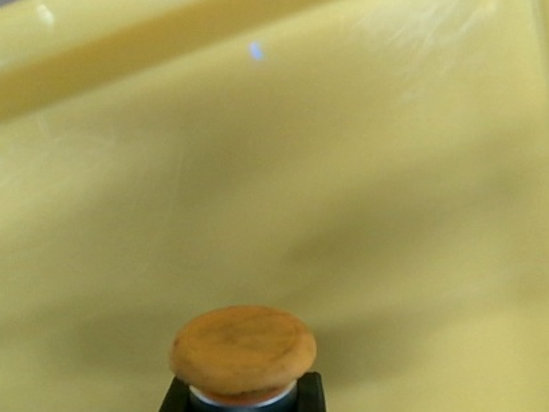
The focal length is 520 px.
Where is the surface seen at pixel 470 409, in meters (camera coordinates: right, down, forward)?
(0.075, 0.078, 0.196)

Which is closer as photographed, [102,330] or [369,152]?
[369,152]

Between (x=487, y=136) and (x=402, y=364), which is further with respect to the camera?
(x=402, y=364)

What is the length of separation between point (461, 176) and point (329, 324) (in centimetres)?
6.8

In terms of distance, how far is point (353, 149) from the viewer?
0.538 ft

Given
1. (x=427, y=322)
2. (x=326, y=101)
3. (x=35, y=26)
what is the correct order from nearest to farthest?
(x=35, y=26), (x=326, y=101), (x=427, y=322)

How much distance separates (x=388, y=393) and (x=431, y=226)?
0.068 meters

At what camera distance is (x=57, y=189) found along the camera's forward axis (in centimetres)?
16.9

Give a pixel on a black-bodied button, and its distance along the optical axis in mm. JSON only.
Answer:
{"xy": [242, 367], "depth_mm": 123}

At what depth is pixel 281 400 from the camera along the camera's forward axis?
0.126 meters

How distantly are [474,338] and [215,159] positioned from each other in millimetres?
113

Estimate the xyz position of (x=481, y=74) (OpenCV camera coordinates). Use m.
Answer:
(0.062, -0.040, 0.156)

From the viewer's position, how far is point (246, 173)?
16.7cm

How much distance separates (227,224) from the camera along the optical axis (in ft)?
0.566

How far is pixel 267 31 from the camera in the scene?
15.2 cm

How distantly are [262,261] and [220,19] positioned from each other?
0.078m

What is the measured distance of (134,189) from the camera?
169 millimetres

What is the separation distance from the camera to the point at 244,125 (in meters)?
0.162
